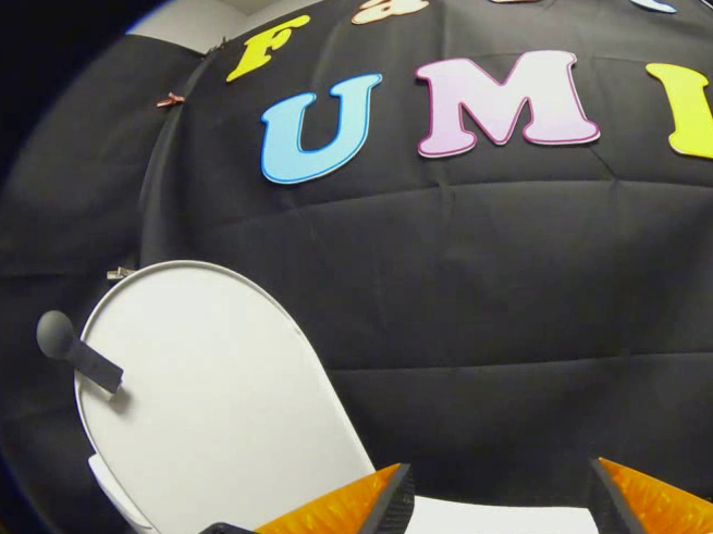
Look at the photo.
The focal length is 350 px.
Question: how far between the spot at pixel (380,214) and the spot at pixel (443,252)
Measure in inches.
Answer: 6 inches.

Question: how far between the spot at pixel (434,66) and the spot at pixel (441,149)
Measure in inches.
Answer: 10 inches.

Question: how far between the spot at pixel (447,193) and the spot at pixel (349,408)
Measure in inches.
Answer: 22 inches.

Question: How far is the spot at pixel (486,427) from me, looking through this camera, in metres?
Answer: 0.60 metres.

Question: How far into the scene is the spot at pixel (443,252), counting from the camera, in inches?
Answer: 25 inches.

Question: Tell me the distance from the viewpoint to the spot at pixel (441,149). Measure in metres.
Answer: 0.63 metres.

